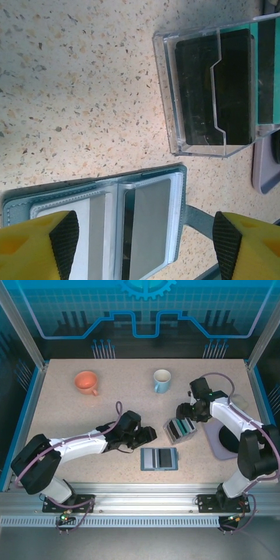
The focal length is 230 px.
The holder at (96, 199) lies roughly 72 millimetres from the fingertips.
